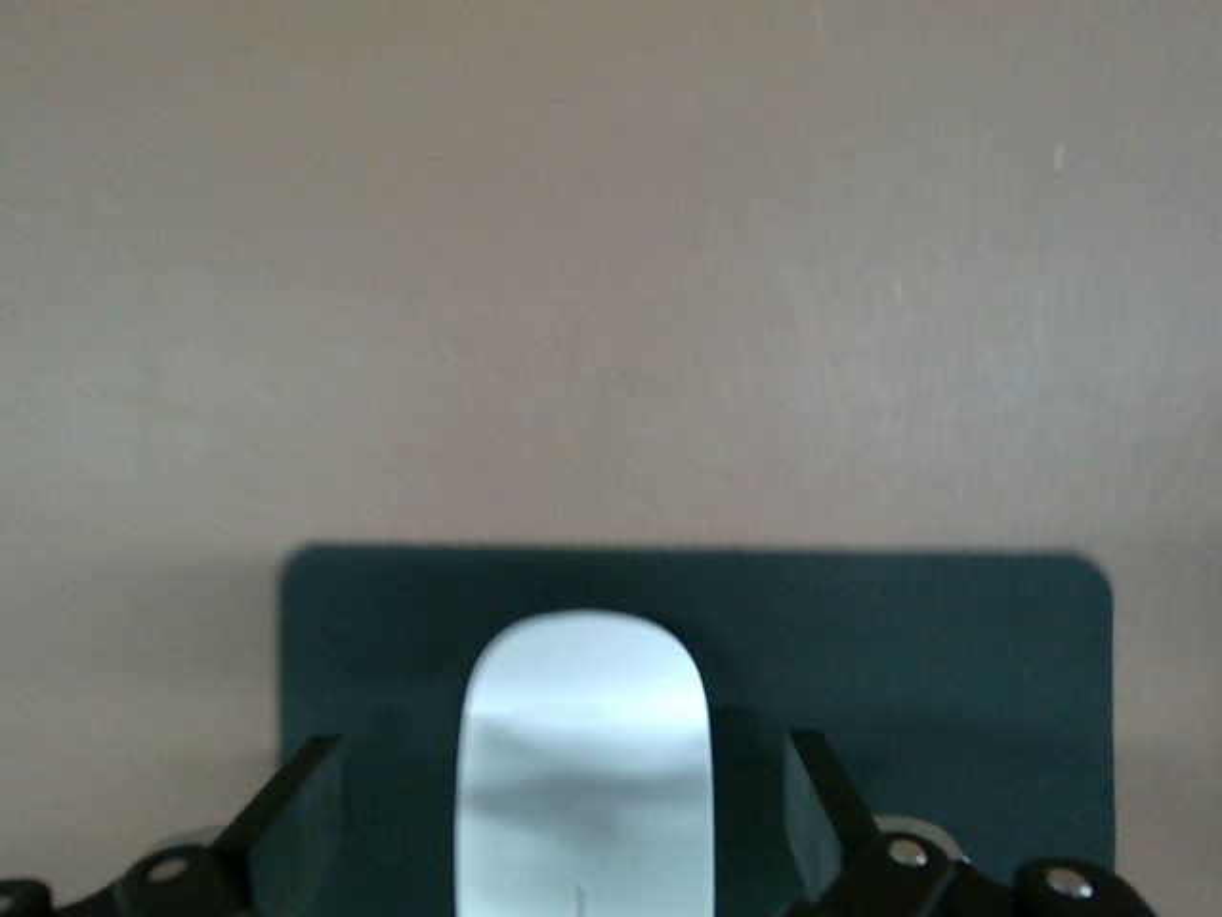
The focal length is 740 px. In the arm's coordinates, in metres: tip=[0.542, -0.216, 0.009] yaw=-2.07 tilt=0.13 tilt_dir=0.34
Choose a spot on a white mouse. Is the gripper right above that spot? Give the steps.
White mouse: pixel (585, 767)
Spot straight below the gripper: (571, 745)
Offset right in the picture ≈ 0.004 m
Offset up in the picture ≈ -0.005 m
Picture right, in the arm's axes = (cos(yaw), sin(yaw)) = (cos(-2.07), sin(-2.07)) = (-0.479, -0.878)
Picture up, in the arm's axes = (-sin(yaw), cos(yaw)) = (0.878, -0.479)
Move = offset right × picture right + offset up × picture up = 0.004 × (-0.479, -0.878) + (-0.005) × (0.878, -0.479) = (-0.006, -0.001) m
New position = tip + move = (0.542, -0.216) + (-0.006, -0.001) = (0.536, -0.217) m
Length of the move = √((-0.006)² + (-0.001)²) = 0.006 m
Lined up (within 0.02 m)? 0.006 < 0.02, so yes
